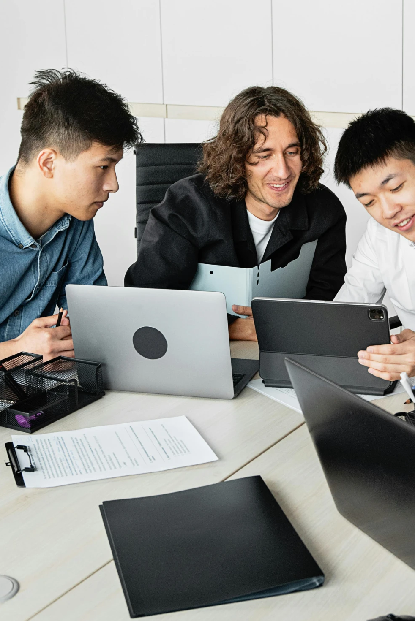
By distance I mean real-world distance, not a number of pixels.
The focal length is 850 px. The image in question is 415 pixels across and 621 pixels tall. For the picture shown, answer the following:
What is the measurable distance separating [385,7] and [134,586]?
3074mm

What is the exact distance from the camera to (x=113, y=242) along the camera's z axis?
4755 mm

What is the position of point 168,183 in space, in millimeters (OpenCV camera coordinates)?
(-134, -442, 2921)

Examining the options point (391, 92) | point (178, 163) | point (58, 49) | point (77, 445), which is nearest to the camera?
point (77, 445)

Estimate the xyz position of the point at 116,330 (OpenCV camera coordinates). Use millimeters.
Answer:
(-180, 38, 1686)

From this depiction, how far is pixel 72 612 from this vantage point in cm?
106

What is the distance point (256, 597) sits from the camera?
1078 mm

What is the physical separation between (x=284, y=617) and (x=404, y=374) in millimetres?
440

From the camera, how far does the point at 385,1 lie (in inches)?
139

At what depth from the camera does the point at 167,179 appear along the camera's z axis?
2.91 meters

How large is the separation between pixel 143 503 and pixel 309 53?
117 inches

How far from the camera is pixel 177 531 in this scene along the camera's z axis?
47.6 inches

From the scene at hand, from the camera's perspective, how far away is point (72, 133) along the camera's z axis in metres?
1.92

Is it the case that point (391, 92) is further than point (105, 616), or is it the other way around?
point (391, 92)

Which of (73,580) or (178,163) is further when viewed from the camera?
(178,163)

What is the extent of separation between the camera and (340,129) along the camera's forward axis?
3.80 metres

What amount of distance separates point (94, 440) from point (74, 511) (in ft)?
0.76

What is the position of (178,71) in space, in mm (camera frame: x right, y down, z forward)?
(-152, -1227, 4290)

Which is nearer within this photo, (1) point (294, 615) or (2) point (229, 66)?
(1) point (294, 615)

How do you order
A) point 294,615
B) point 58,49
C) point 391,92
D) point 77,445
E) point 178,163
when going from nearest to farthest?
1. point 294,615
2. point 77,445
3. point 178,163
4. point 391,92
5. point 58,49

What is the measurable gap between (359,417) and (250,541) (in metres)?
0.27

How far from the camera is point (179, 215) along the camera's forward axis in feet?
7.55

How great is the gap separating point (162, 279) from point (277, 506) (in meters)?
1.12
